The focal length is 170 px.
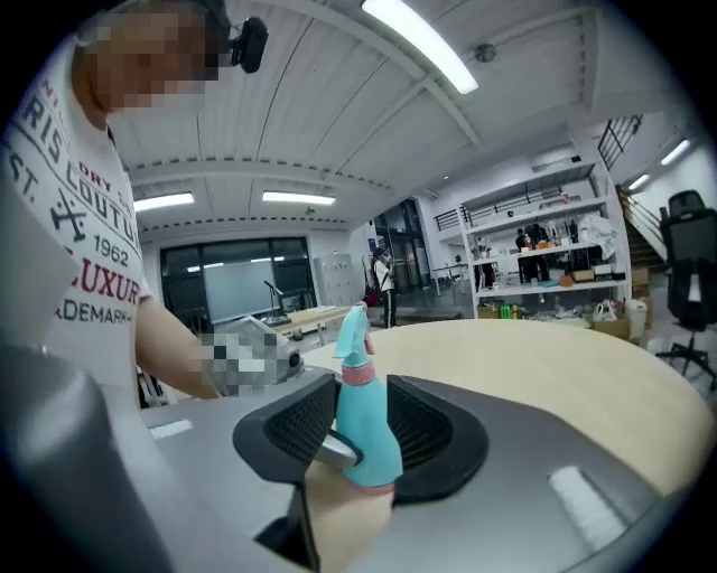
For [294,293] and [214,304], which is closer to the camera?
[214,304]

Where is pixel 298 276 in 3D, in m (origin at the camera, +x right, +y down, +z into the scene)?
(-1.568, -0.338, 4.249)

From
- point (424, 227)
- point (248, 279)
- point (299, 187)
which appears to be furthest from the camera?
point (424, 227)

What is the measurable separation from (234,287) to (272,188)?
2338 mm

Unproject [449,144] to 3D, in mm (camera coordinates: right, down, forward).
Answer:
(1387, -2227, 1946)

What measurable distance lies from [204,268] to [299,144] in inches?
128.91

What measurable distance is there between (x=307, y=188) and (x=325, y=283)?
202.4cm

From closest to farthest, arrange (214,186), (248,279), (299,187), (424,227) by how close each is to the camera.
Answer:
(214,186) < (299,187) < (248,279) < (424,227)

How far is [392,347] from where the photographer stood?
53.9cm

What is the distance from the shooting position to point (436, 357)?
410mm

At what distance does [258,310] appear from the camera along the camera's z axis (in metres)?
3.631

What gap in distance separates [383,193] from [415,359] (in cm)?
343.6

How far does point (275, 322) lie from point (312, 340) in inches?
83.58

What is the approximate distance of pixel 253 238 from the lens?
366.4cm

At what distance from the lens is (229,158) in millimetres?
1500

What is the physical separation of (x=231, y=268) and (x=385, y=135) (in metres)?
3.953

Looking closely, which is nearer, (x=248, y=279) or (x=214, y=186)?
(x=214, y=186)

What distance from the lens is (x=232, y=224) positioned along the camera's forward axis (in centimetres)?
308.7

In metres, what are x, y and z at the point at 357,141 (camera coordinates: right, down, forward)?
(-0.016, -1.964, 1.822)

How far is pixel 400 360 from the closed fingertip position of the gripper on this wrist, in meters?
0.380

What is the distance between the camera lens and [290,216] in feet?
11.961

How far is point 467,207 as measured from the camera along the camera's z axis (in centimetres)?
202.8

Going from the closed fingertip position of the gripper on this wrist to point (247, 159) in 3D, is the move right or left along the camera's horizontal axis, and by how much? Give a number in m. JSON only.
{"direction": "left", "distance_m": 1.449}

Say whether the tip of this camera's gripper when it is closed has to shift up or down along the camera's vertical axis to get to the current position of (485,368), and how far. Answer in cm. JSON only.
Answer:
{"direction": "down", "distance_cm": 11.6}

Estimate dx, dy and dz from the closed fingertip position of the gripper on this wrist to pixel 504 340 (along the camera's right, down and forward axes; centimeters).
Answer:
(40.7, 8.7, 26.6)

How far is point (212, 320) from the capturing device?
302.8 cm

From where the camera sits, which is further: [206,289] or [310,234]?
[310,234]
